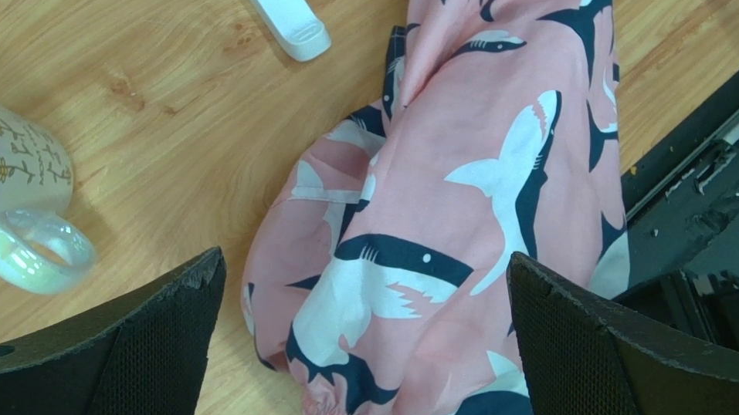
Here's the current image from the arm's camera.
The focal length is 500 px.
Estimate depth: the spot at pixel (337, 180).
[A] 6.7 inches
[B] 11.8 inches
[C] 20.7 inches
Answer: [B]
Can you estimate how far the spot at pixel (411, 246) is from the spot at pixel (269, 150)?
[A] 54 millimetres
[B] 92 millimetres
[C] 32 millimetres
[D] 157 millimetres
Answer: [D]
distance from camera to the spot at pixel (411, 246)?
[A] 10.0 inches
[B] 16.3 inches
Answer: [A]
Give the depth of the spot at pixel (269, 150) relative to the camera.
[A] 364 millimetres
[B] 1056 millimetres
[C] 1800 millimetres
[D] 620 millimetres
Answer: [A]
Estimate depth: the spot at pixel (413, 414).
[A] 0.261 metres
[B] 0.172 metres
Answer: [A]
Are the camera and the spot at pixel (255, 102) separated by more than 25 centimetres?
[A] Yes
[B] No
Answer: [A]
